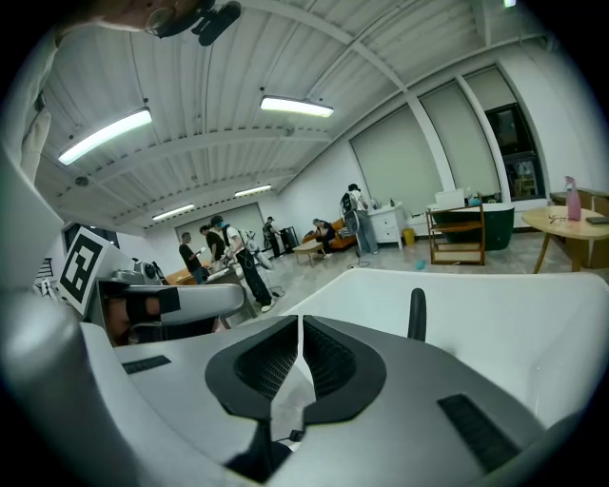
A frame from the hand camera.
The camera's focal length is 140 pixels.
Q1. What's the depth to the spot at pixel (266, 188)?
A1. 14.4 ft

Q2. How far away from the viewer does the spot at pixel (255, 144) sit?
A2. 8.1 ft

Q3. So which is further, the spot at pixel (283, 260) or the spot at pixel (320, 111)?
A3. the spot at pixel (283, 260)

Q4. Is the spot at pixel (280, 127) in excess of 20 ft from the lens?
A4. no

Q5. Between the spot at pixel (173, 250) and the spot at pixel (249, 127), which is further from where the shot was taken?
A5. the spot at pixel (173, 250)

